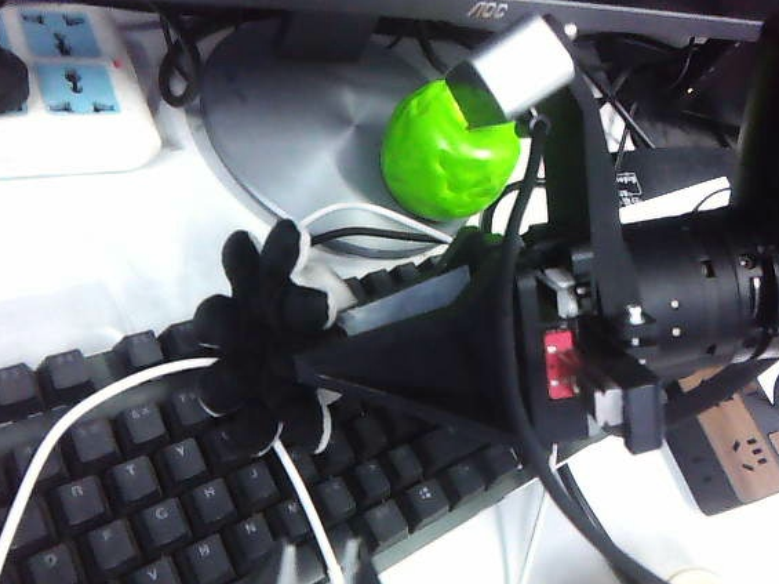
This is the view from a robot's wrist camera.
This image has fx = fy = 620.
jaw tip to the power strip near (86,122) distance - 283 millimetres.
